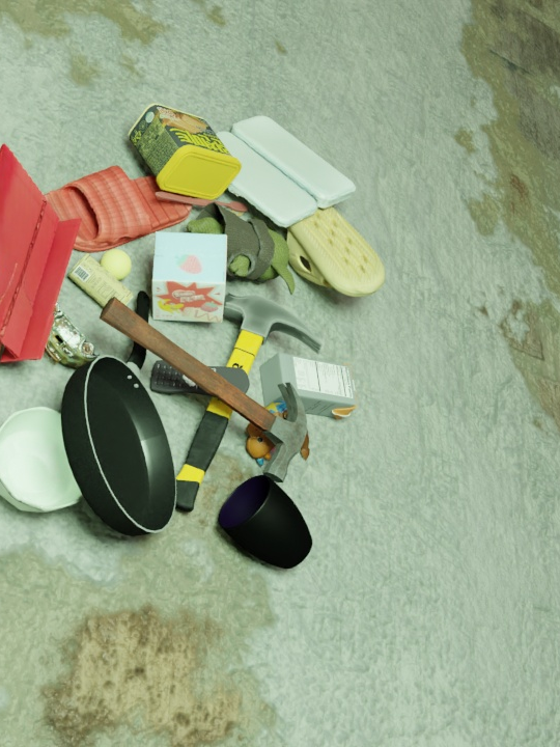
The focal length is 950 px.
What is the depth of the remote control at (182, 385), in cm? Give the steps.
Edges: (150, 376), (250, 385)
Actual size across the line of sight: about 12.6 cm
Size in pixels = sqrt((250 - 150)^2 + (385 - 376)^2) = 100 px
Distance = focal length * actual size / size in pixels = 950 * 12.6 / 100 = 119.7 cm
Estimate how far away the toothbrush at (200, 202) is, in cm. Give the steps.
Edges: (155, 195), (247, 208)
Actual size across the line of sight: about 13.0 cm
Size in pixels = sqrt((247 - 155)^2 + (208 - 195)^2) = 93 px
Distance = focal length * actual size / size in pixels = 950 * 13.0 / 93 = 132.8 cm
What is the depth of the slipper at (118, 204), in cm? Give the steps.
Edges: (74, 248), (190, 205)
Actual size across the line of sight: about 16.5 cm
Size in pixels = sqrt((190 - 74)^2 + (248 - 205)^2) = 124 px
Distance = focal length * actual size / size in pixels = 950 * 16.5 / 124 = 126.4 cm
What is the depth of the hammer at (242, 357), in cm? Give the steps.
Edges: (312, 336), (176, 508)
Actual size across the line of sight: about 27.7 cm
Size in pixels = sqrt((312 - 176)^2 + (508 - 336)^2) = 219 px
Distance = focal length * actual size / size in pixels = 950 * 27.7 / 219 = 120.2 cm
